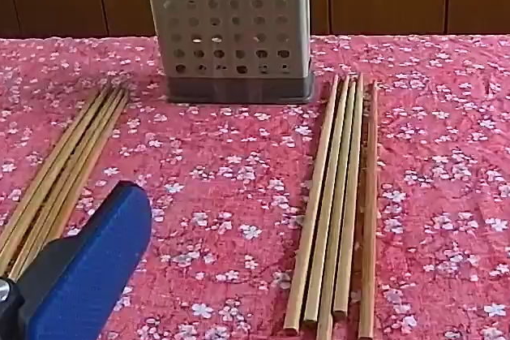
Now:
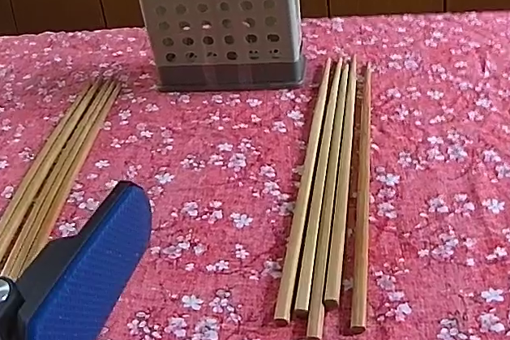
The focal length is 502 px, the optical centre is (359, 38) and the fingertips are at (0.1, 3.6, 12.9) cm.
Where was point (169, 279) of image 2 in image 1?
[179, 287]
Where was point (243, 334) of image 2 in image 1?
out of view
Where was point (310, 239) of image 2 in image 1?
[318, 252]
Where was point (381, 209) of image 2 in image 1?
[388, 224]
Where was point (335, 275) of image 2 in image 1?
[343, 287]
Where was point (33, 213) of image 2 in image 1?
[42, 217]
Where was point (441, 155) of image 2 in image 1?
[446, 174]
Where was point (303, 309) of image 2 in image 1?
[312, 319]
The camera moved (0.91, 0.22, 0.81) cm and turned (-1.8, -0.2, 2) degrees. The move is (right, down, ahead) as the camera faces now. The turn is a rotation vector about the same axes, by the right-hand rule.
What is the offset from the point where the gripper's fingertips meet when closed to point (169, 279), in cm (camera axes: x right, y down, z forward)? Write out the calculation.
In image 1: (179, 287)
Lens distortion: too large to triangulate
Estimated depth ~ 22.5 cm
Right of the camera ~ -9.8 cm
Down from the camera ~ 12.5 cm
From the fingertips = (right, down, depth) - fingertips = (-9.8, 12.5, 22.5) - (0.1, 3.6, 12.9) = (-9.9, 8.9, 9.6) cm
Between the fingers? no
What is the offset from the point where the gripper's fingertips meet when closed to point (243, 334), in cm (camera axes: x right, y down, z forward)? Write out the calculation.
In image 1: out of view, so can't triangulate
Estimated depth ~ 19.7 cm
Right of the camera ~ -5.3 cm
Down from the camera ~ 13.6 cm
From the fingertips = (right, down, depth) - fingertips = (-5.3, 13.6, 19.7) - (0.1, 3.6, 12.9) = (-5.4, 10.0, 6.8) cm
Between the fingers? no
